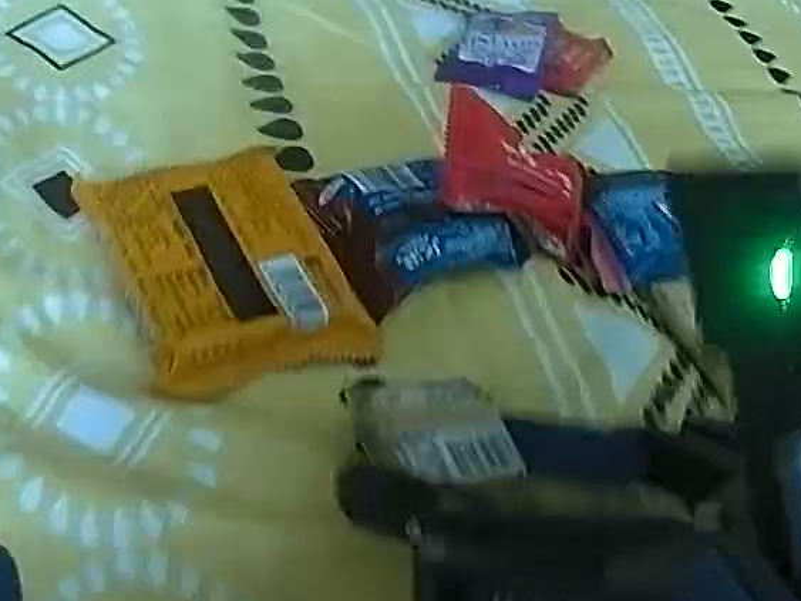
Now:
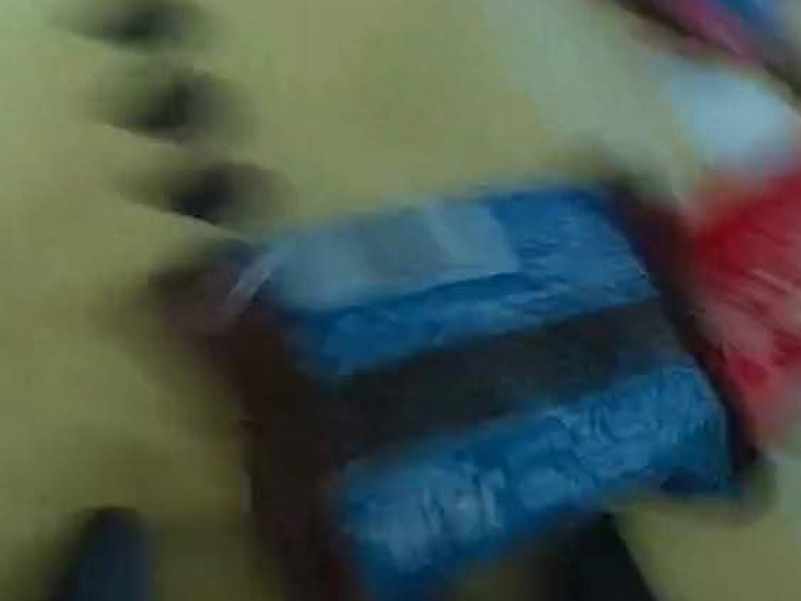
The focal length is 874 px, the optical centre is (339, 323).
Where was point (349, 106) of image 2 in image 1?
[417, 315]
